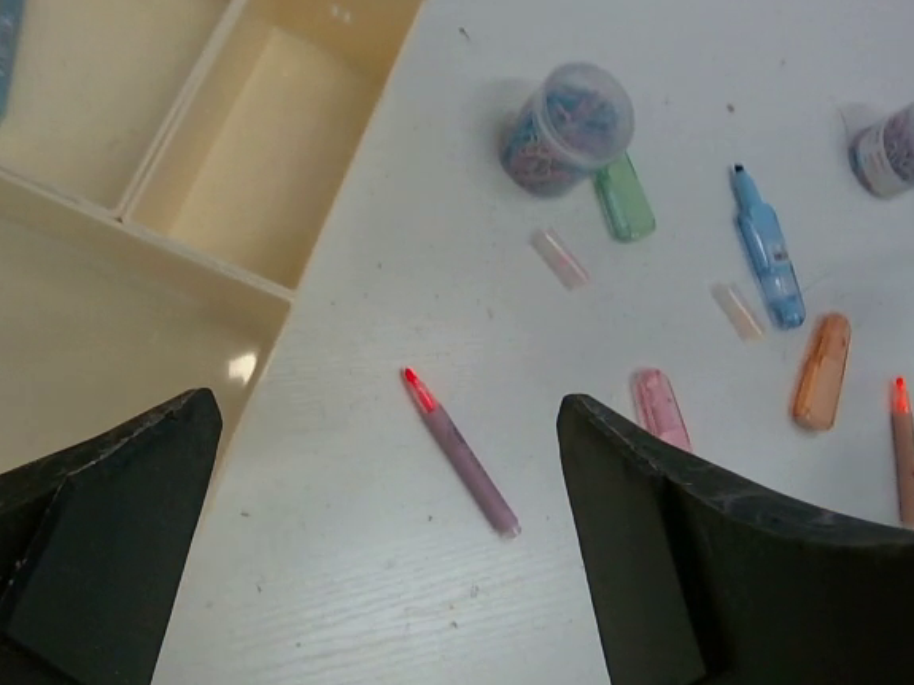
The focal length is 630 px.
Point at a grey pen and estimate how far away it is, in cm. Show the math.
Pixel: (453, 445)
Endpoints: (404, 371), (514, 536)
Apparent size = sqrt((514 - 404)^2 + (536 - 371)^2) = 198 px
True size ≈ 10.6 cm
Depth = focal length * true size / apparent size = 630 * 10.6 / 198 = 33.7 cm
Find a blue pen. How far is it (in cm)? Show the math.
Pixel: (763, 242)
Endpoints: (739, 166), (792, 326)
Apparent size = sqrt((792 - 739)^2 + (326 - 166)^2) = 169 px
True size ≈ 11.5 cm
Depth = focal length * true size / apparent size = 630 * 11.5 / 169 = 42.9 cm
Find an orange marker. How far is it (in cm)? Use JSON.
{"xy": [908, 482], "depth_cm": 42.4}
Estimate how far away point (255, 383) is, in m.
0.307
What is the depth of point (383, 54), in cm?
34.1
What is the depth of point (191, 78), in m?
0.257
